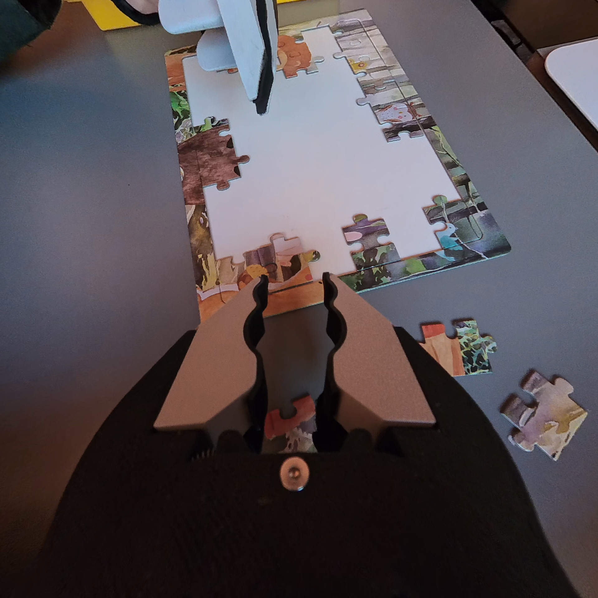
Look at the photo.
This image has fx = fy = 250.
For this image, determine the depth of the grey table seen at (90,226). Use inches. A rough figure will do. Close to 8 inches.
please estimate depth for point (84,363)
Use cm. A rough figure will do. Roughly 16 centimeters.
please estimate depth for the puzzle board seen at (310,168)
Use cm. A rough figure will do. Its depth is about 20 centimeters.
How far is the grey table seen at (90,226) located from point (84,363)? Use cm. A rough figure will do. I get 10 centimeters.
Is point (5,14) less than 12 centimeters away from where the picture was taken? no
